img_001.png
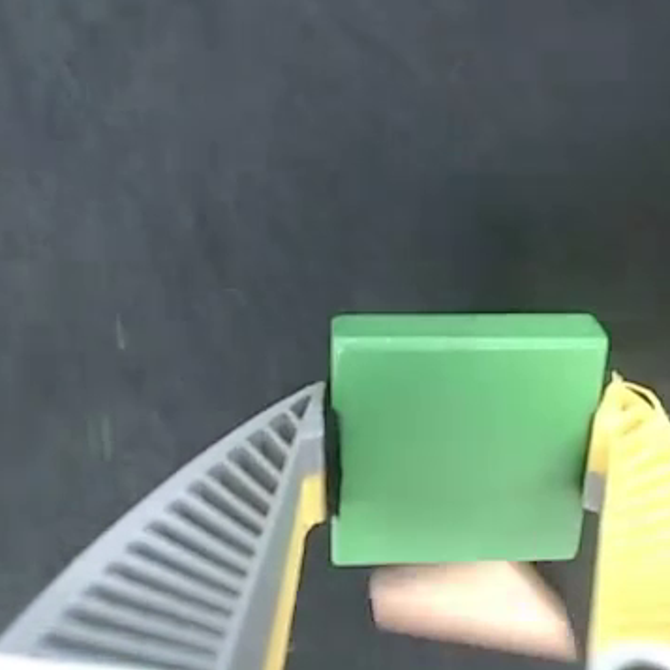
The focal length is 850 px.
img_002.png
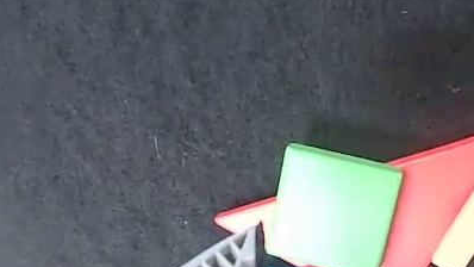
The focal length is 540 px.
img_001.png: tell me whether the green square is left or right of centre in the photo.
right
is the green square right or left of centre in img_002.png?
right
